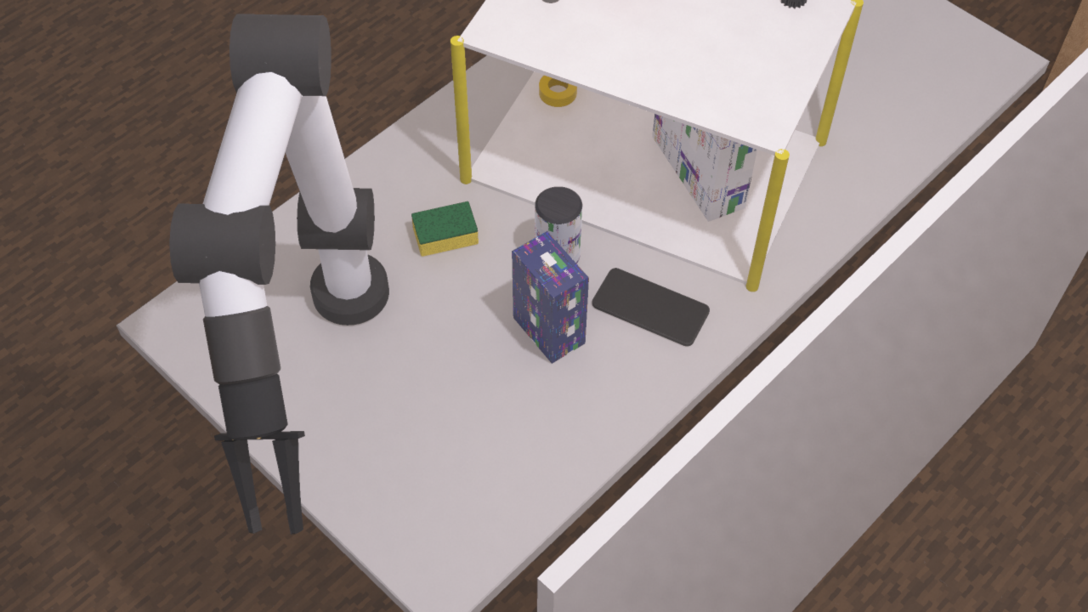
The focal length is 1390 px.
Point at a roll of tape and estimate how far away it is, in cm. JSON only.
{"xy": [556, 96], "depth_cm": 215.9}
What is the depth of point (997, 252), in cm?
181.6
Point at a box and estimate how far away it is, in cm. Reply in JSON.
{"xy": [549, 297], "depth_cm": 179.2}
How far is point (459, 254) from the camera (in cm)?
202.0
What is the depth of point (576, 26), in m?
1.873
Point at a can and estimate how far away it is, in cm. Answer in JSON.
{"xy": [560, 218], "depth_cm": 190.4}
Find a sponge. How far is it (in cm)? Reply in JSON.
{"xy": [444, 229], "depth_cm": 200.1}
